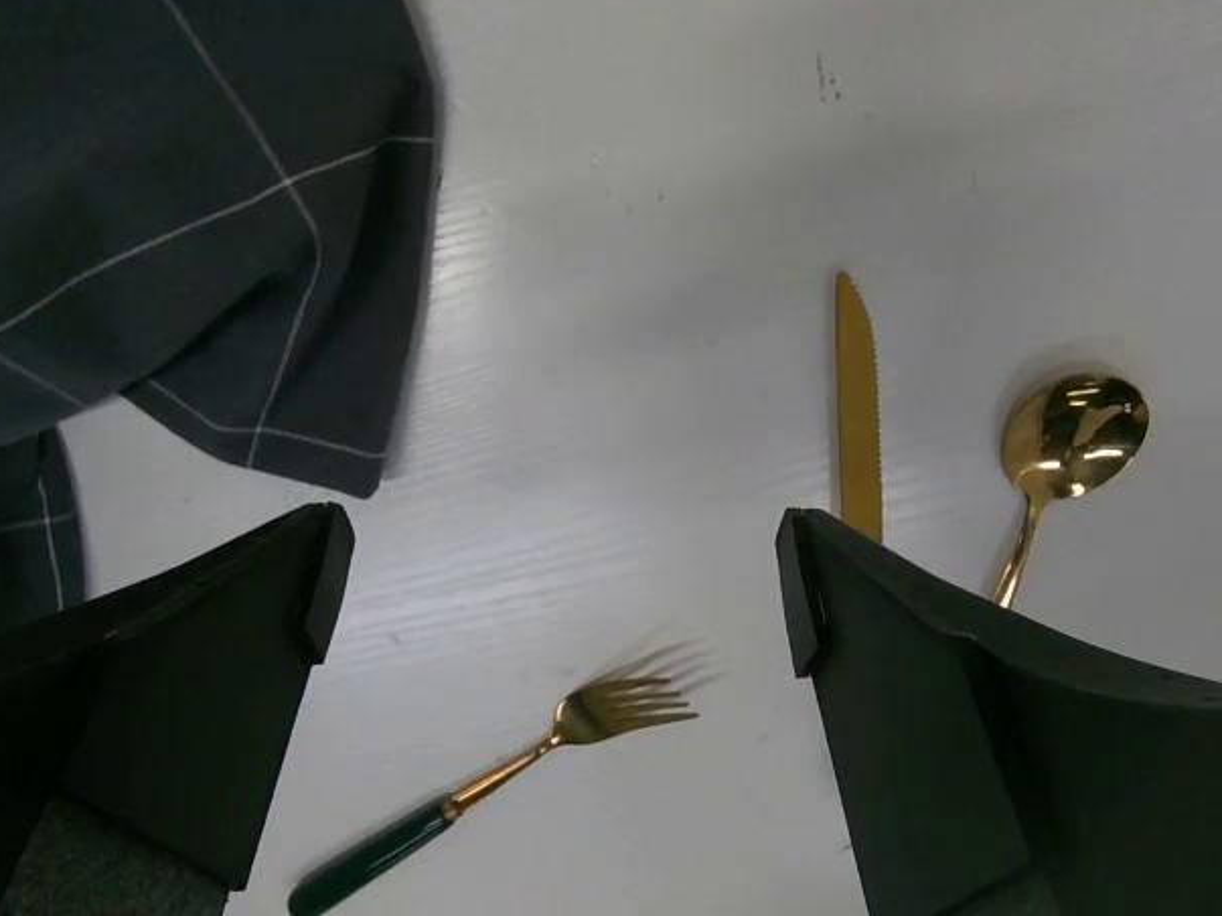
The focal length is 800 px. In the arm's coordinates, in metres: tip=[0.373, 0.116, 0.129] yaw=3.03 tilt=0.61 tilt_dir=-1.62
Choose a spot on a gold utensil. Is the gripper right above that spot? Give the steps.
Gold utensil: pixel (611, 708)
Spot straight below the gripper: (592, 393)
Gap right in the picture: about 0.006 m
Gap up in the picture: about -0.119 m
Picture right, in the arm's axes = (cos(yaw), sin(yaw)) = (cos(3.03), sin(3.03)) = (-0.994, 0.111)
Picture up, in the arm's axes = (-sin(yaw), cos(yaw)) = (-0.111, -0.994)
Move = gap right * picture right + gap up * picture up = 0.006 * (-0.994, 0.111) + (-0.119) * (-0.111, -0.994) = (0.007, 0.119) m
Goal = tip + move = (0.373, 0.116) + (0.007, 0.119) = (0.380, 0.235) m
Distance to move = sqrt(0.007^2 + 0.119^2) = 0.119 m
Lined up (within 0.02 m)? 0.119 >= 0.02, so no
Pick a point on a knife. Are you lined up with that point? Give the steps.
Knife: pixel (854, 339)
Spot straight below the gripper: (592, 393)
Gap right in the picture: about 0.082 m
Gap up in the picture: about 0.018 m
Picture right, in the arm's axes = (cos(yaw), sin(yaw)) = (cos(3.03), sin(3.03)) = (-0.994, 0.111)
Picture up, in the arm's axes = (-sin(yaw), cos(yaw)) = (-0.111, -0.994)
Move = gap right * picture right + gap up * picture up = 0.082 * (-0.994, 0.111) + 0.018 * (-0.111, -0.994) = (-0.084, -0.009) m
Goal = tip + move = (0.373, 0.116) + (-0.084, -0.009) = (0.289, 0.107) m
Distance to move = sqrt((-0.084)^2 + (-0.009)^2) = 0.084 m
Lined up (within 0.02 m)? 0.084 >= 0.02, so no
